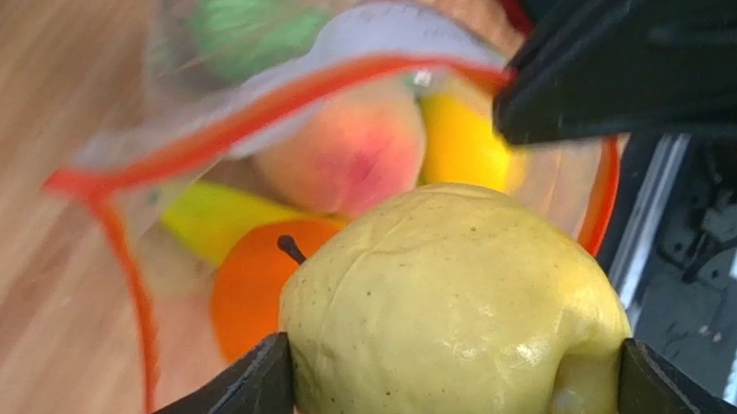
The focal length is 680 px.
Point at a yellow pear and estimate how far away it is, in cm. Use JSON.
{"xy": [456, 327], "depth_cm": 12.4}
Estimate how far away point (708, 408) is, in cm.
10.3
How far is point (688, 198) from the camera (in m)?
0.49
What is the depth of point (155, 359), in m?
0.33
